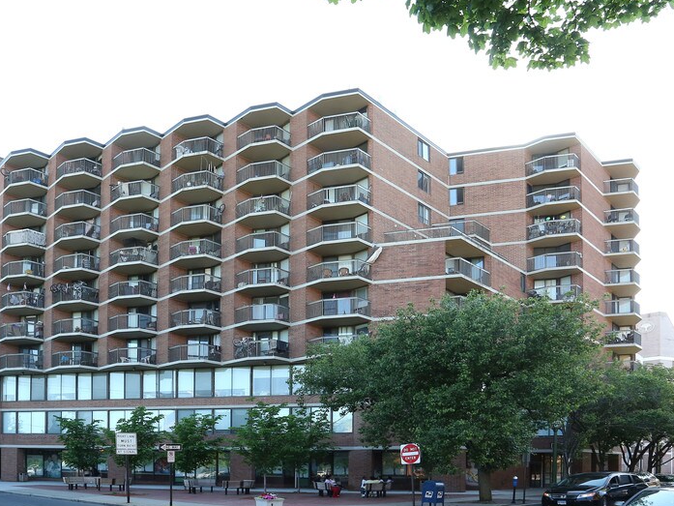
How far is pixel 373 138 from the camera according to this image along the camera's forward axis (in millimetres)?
47128

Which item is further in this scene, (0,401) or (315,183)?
(0,401)

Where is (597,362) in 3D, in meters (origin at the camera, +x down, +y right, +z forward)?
(5.76, 13.64, 42.74)

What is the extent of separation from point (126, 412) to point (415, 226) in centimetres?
2246

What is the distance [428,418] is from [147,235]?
97.2 feet

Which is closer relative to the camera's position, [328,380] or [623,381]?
[328,380]

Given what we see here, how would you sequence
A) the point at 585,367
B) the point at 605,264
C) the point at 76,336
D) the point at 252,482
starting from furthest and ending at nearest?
the point at 605,264
the point at 76,336
the point at 252,482
the point at 585,367

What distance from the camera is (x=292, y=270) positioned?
47.6 meters

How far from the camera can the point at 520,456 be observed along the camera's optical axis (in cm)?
3345

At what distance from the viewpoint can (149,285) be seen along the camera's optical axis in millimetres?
52364

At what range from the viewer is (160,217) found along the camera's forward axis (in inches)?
2090

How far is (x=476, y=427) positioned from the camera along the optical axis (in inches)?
1101

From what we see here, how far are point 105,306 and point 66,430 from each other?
11200 mm

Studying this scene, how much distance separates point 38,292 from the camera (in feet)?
187

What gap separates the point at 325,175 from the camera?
4704cm

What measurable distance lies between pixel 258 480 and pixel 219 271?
13350 millimetres

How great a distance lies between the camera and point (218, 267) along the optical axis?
50930 mm

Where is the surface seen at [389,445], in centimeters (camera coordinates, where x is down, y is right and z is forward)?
(843, 227, 3480)

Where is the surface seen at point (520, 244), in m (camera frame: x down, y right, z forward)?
(-0.61, 13.13, 58.01)

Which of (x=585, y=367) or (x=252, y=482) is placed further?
(x=252, y=482)

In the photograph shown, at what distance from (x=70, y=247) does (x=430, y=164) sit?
26221 millimetres

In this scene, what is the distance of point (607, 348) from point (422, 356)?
38511 millimetres

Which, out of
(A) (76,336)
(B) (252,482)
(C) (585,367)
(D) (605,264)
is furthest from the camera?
(D) (605,264)
